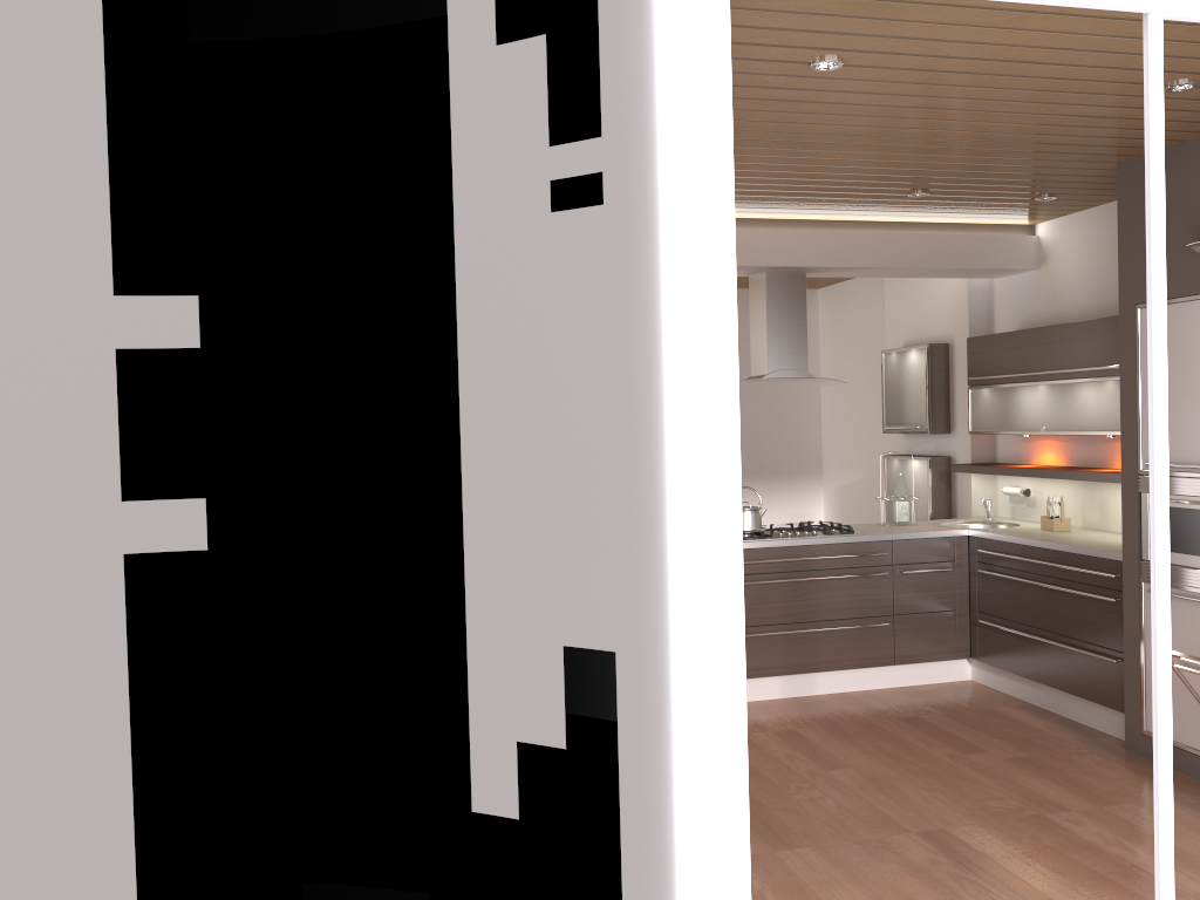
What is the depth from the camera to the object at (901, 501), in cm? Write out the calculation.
Opposite edges: (900, 473), (903, 523)
Real size across the line of sight ≈ 30.3 cm
Apparent size = √((903 - 900)² + (523 - 473)²) = 50 px
Focal length ≈ 1040 px
Distance from the camera = focal length · real size / apparent size = 1040 · 30.3 / 50 = 630.2 cm
